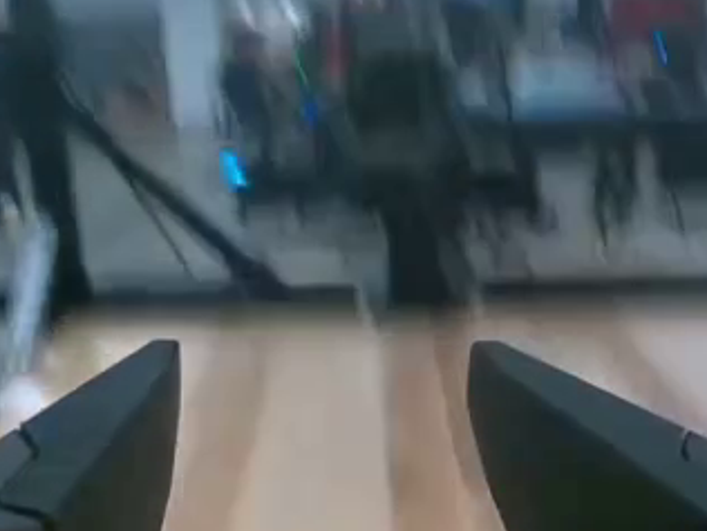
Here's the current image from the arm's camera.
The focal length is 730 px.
Between the point at x=242, y=350 and the point at x=36, y=399, the one closer to the camera is the point at x=36, y=399.
From where the picture was taken, the point at x=63, y=319 is about 28 inches away.
The distance from the camera to the point at x=30, y=440 is 3 inches.
